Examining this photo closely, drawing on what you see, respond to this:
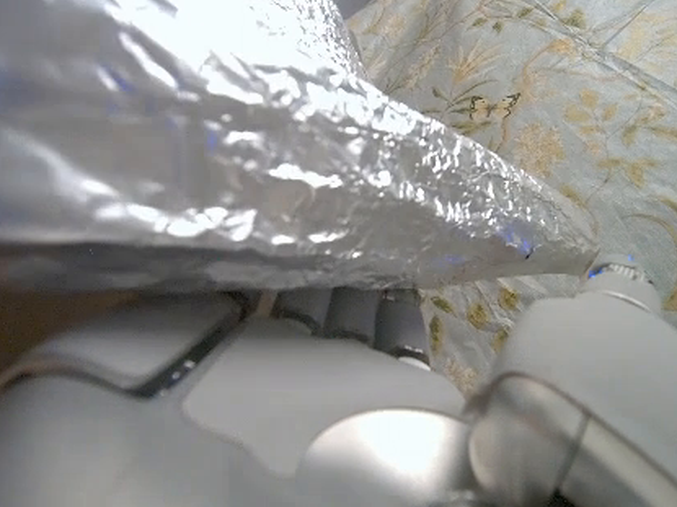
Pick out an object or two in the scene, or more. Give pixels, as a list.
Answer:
- foil (178, 127)

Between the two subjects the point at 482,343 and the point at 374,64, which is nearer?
the point at 482,343

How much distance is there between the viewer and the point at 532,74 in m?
0.558

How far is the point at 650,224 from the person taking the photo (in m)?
0.385

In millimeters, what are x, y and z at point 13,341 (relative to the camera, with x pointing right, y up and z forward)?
(-114, -29, 143)

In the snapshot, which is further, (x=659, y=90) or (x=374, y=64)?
(x=374, y=64)

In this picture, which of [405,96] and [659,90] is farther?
[405,96]

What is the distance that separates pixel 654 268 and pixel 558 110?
256 mm

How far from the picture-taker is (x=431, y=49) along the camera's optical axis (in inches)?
29.05

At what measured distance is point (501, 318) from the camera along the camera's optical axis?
1.463ft

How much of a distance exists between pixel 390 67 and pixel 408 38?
0.076 metres

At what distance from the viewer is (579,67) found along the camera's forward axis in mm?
519

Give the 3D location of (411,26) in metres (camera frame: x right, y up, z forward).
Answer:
(0.182, 0.506, 0.860)

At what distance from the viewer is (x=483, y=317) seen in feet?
1.509

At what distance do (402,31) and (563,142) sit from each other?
0.569 meters

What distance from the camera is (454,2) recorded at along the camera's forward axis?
0.753 meters

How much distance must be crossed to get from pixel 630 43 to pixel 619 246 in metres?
0.323

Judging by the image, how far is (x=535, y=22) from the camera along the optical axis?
60.7 cm
